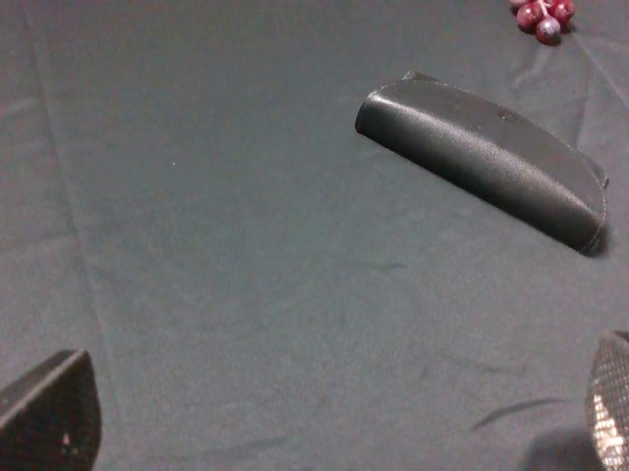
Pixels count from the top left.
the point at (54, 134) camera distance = 43 centimeters
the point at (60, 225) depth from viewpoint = 40 centimeters
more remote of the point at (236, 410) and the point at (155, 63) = the point at (155, 63)
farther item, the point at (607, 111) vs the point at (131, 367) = the point at (607, 111)
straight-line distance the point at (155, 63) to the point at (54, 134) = 10 centimeters
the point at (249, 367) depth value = 36 centimeters
